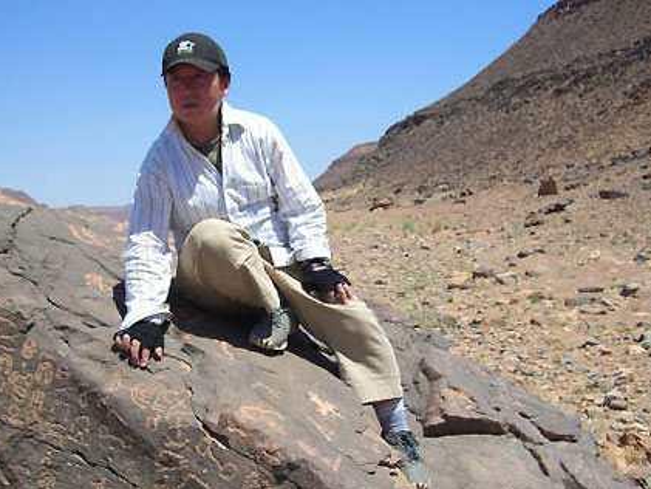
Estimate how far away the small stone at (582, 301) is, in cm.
917.2
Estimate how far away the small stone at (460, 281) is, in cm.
1128.9
